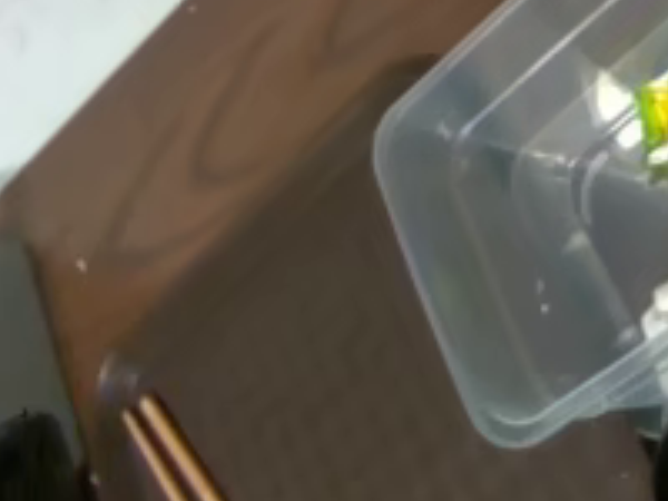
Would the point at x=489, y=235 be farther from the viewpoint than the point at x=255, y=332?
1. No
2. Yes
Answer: 1
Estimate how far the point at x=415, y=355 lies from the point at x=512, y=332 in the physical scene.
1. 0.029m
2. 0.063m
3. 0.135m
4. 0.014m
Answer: 3
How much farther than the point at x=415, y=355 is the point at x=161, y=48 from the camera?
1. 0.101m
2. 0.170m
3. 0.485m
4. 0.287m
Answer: 2
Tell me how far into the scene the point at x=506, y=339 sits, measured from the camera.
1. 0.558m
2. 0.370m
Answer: 2
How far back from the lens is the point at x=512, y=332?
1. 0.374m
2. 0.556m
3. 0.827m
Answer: 1
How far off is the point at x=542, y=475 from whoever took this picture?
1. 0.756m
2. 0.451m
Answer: 2
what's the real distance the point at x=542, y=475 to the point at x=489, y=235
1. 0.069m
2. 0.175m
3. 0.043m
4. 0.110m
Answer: 4
